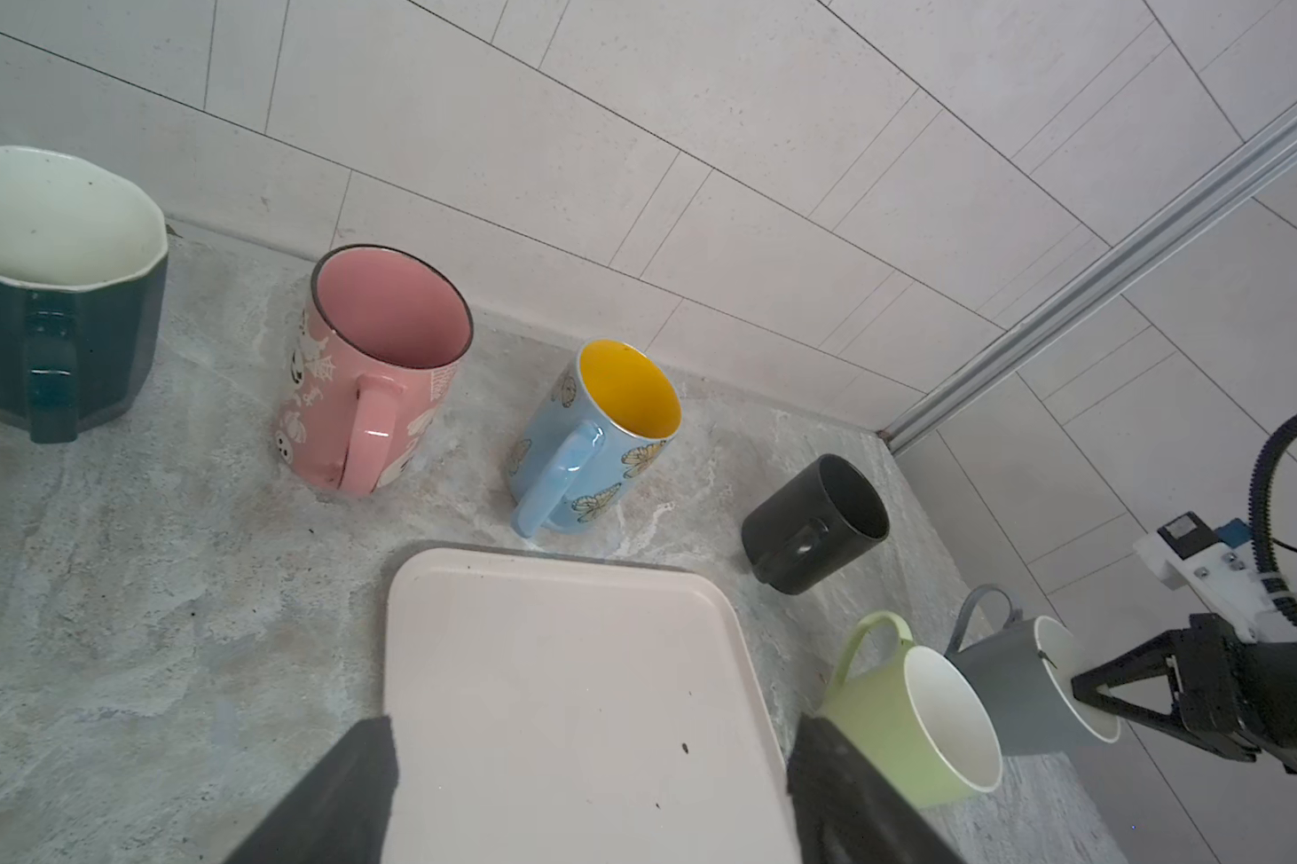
Suppose the pink ghost mug at (388, 321) gets flicked horizontally so it crosses the whole picture before leaving. Does it go right or left?
right

For a loop over y counting down from height-1 in top-left-origin pixel coordinates, which is reached first, the black mug at (820, 521) or the dark green mug at (33, 236)?
the black mug

If a spotlight sweeping sideways lit the black mug at (820, 521) first and then the blue mug at (607, 421), which way was it moving, left or right?
left

If columns are counted from the image's right edge, is the dark green mug at (33, 236)'s column number minus the black mug at (820, 521)'s positive or negative?
positive

To push the blue mug at (607, 421) closer to the pink ghost mug at (388, 321), which way in the camera image should the gripper shove it, right or left?
left

Treating the image as a 2D array with row 0 at the bottom, is the dark green mug at (33, 236) in a lower-numbered row than the blue mug at (607, 421)?
no

